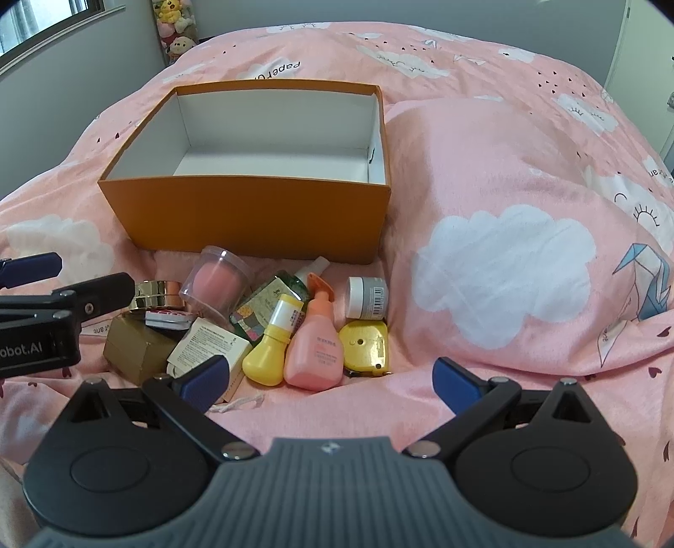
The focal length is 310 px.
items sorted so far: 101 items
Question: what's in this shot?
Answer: An open orange-brown box with a white interior sits on pink cloud-patterned bedding behind a pile of bottles, jars and small boxes, with dark gripper parts in the foreground.

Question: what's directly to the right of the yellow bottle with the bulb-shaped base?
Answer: It's a pink pump bottle.

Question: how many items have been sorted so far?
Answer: 101 items

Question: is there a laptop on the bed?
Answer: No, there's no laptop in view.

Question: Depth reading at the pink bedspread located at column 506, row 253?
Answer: ~21.4 cm

